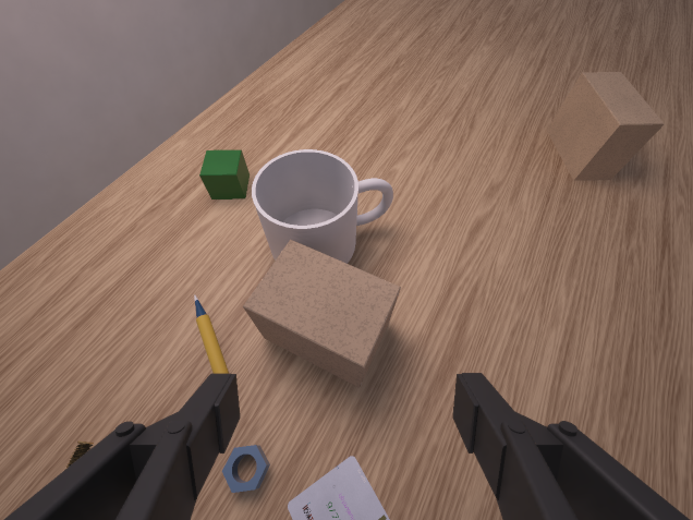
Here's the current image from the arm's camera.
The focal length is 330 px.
shallower of the surface at column 242, row 264 and the box at column 323, row 311: The box at column 323, row 311.
depth to the mug at column 314, row 201: 33.6 centimeters.
true distance the surface at column 242, row 264 to the nut at column 234, row 463: 16.6 centimeters.
the surface at column 342, row 95 camera depth: 45.8 centimeters.
nearest pick (the nut at column 234, row 463, the pen at column 209, row 339): The nut.
Distance (the cube at column 225, row 174, the surface at column 342, row 95): 22.8 centimeters.
the surface at column 536, row 382 vs the cube at column 225, row 174 closest: The surface at column 536, row 382.
